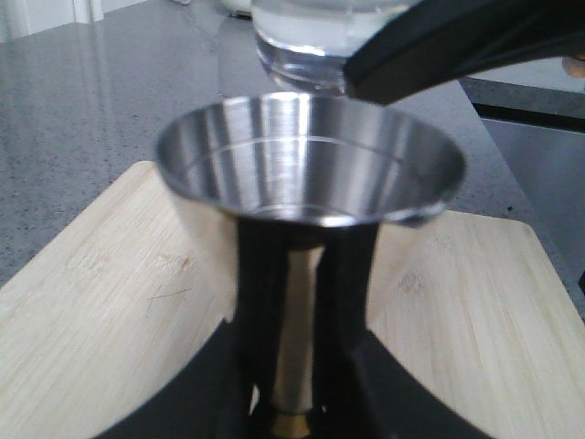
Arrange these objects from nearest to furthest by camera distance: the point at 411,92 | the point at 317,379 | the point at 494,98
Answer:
the point at 317,379 → the point at 411,92 → the point at 494,98

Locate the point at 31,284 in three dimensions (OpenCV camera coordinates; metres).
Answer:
(-0.121, 0.039, 0.211)

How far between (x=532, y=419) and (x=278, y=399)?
139 mm

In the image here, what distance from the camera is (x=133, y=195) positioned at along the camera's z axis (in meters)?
0.286

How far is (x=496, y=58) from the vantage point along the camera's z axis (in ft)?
0.359

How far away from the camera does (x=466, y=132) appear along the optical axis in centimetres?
50.2

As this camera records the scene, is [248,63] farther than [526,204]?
Yes

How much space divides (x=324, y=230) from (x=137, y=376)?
0.148 metres

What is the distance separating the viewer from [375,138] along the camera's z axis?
0.113 m

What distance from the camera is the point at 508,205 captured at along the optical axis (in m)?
0.367

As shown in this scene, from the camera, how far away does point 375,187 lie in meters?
0.116

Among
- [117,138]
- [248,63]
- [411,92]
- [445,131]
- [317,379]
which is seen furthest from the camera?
[248,63]

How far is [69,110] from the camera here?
437 mm

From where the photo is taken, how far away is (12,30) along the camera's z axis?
62.8 cm

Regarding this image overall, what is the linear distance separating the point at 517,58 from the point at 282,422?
0.100 metres

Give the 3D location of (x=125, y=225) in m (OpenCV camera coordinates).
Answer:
(-0.095, 0.014, 0.258)

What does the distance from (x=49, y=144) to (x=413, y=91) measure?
0.347m

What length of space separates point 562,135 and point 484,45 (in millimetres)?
752

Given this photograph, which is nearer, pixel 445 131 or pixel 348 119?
pixel 348 119

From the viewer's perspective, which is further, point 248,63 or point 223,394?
point 248,63

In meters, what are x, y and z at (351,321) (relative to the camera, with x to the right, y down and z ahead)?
(0.010, 0.020, 0.076)

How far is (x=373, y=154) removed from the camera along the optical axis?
115 millimetres
